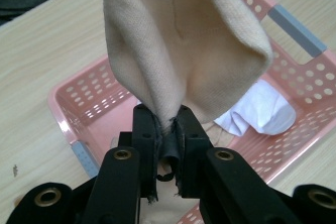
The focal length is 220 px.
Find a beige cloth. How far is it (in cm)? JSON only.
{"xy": [180, 44], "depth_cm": 9.7}
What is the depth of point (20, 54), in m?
0.345
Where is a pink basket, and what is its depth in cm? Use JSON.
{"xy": [94, 96], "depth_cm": 30.3}
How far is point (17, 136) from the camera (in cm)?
30.8
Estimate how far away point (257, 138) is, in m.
0.304
